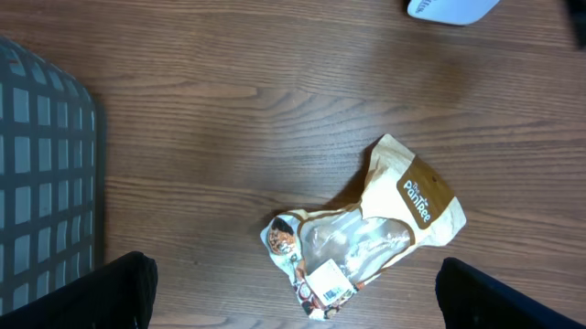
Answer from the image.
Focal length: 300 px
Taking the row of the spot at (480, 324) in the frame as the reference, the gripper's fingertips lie above it.
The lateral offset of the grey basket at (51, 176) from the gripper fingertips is 19.7 centimeters left.
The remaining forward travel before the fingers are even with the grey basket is 13.9 centimeters.
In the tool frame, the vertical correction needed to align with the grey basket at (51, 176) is 4.1 centimeters down.
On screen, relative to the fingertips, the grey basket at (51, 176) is higher.
